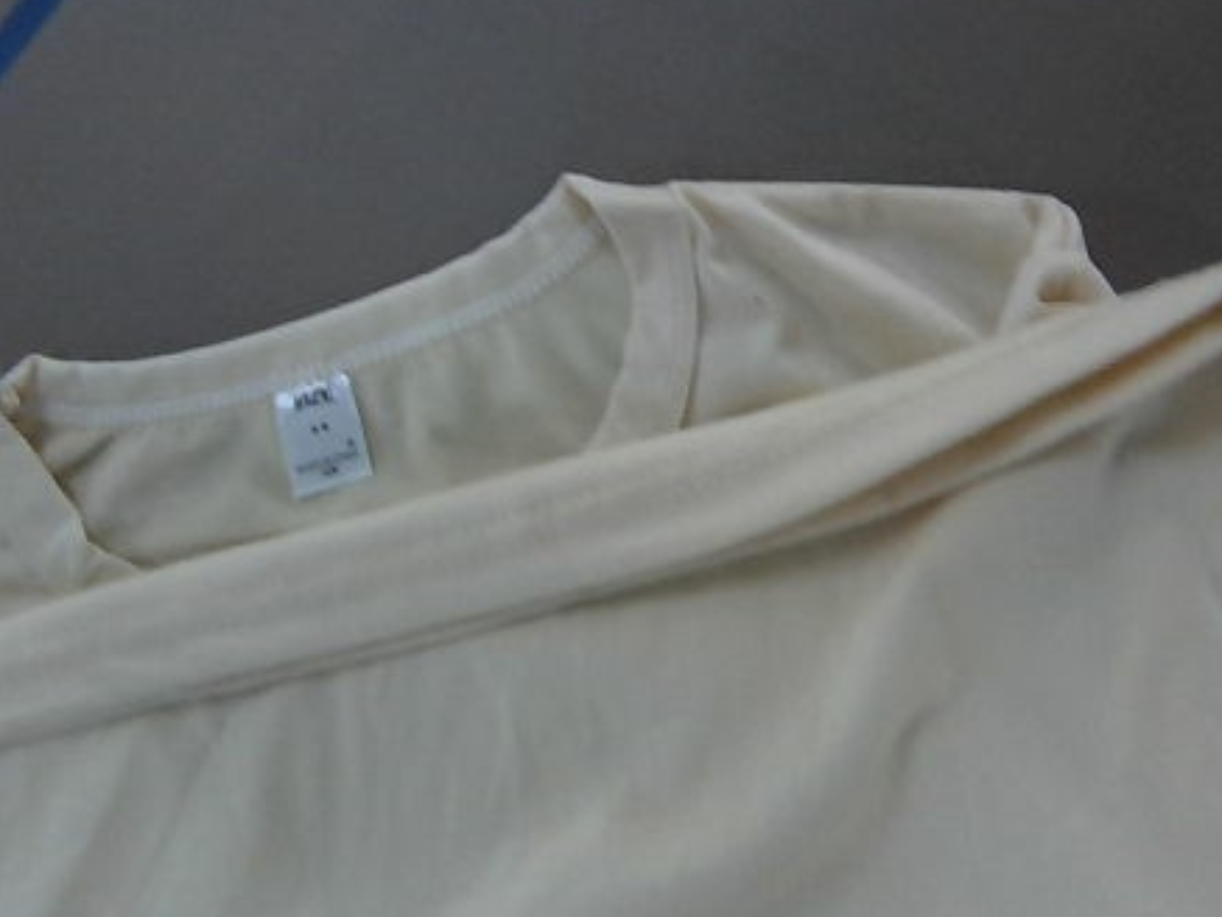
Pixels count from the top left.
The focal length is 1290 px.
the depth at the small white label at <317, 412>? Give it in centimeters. It's roughly 31.7 centimeters from the lens.
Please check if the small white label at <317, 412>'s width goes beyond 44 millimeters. no
